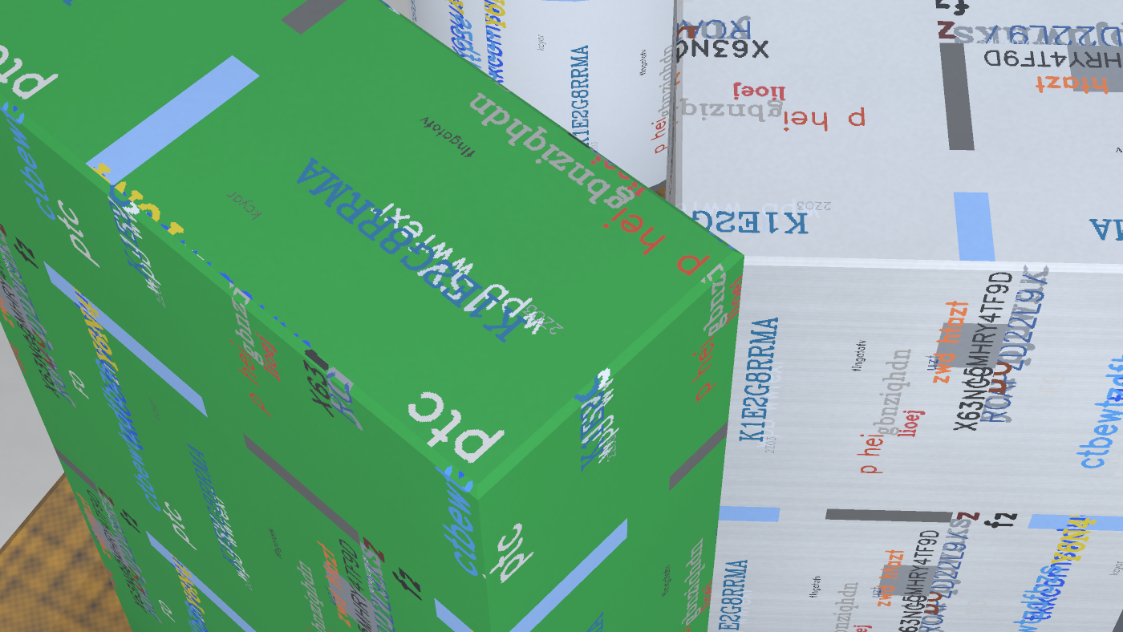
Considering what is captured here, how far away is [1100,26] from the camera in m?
0.268

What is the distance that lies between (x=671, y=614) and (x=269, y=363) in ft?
0.235

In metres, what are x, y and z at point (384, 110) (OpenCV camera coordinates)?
(-0.018, -0.021, 0.206)

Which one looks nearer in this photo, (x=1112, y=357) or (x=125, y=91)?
(x=125, y=91)

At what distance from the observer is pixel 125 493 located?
0.923 ft

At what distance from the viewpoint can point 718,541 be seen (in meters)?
0.305

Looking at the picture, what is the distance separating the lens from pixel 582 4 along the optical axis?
35.7 cm

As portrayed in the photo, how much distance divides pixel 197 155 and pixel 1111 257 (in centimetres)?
11.3

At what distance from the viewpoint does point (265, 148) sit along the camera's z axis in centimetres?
20.3

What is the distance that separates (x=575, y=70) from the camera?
0.371m

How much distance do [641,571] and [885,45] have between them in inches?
3.26

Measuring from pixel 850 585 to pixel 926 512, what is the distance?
0.082 feet

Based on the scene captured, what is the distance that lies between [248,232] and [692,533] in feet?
0.222

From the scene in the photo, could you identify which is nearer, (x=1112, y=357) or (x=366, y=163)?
(x=366, y=163)

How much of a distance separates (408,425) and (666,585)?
64mm

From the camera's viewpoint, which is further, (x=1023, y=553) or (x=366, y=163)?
(x=1023, y=553)

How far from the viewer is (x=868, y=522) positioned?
0.298m

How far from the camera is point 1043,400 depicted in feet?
0.883

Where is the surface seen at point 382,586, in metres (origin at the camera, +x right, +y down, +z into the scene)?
(-0.020, 0.030, 0.219)

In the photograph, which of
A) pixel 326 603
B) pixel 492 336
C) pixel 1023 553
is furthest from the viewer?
pixel 1023 553

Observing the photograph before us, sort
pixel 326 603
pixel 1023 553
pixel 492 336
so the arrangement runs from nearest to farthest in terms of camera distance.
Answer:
pixel 492 336 < pixel 326 603 < pixel 1023 553

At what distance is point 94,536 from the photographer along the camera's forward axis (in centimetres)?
31.7

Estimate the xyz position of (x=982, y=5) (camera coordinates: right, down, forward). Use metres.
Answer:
(0.057, -0.042, 0.270)
